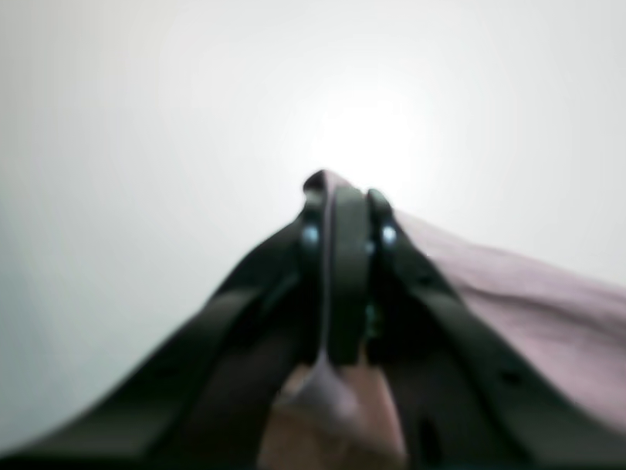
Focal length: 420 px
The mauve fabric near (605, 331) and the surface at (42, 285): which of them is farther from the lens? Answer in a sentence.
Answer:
Measured from the camera, the farther of the mauve fabric near (605, 331) and the surface at (42, 285) is the surface at (42, 285).
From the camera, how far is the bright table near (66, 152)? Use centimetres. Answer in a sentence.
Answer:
Measured from the camera, the bright table near (66, 152) is 22.8 cm away.
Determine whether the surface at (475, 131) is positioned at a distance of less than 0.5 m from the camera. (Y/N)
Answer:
Y
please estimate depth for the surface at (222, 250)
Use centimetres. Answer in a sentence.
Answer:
The distance from the camera to the surface at (222, 250) is 21.0 cm.
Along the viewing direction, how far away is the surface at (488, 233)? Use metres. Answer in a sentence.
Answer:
Seen from the camera, the surface at (488, 233) lies at a depth of 0.205 m.
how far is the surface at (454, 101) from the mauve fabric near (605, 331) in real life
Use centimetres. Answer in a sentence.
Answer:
As the crow flies, the mauve fabric near (605, 331) to the surface at (454, 101) is 13.6 cm.
